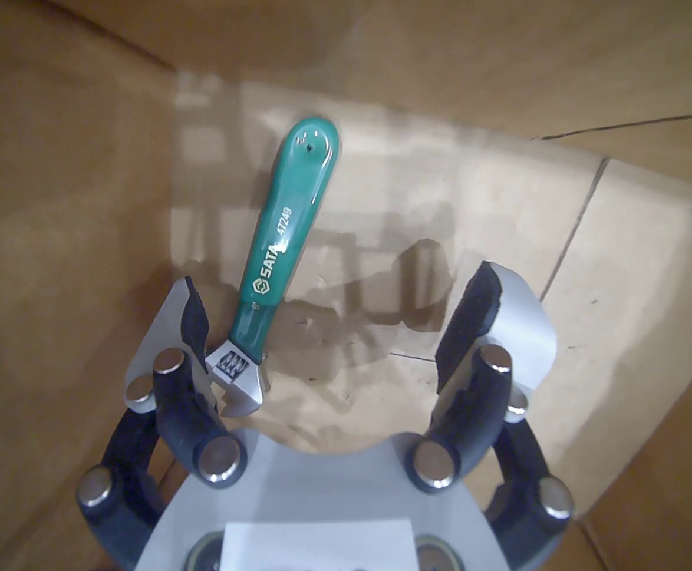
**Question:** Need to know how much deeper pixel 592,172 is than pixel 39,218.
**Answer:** Approx. 0.037m

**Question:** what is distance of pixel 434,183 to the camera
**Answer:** Approx. 0.123m

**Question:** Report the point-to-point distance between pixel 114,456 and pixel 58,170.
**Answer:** Approx. 0.090m

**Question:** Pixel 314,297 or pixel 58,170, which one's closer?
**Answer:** Pixel 58,170

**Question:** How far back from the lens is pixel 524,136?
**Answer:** Approx. 0.113m

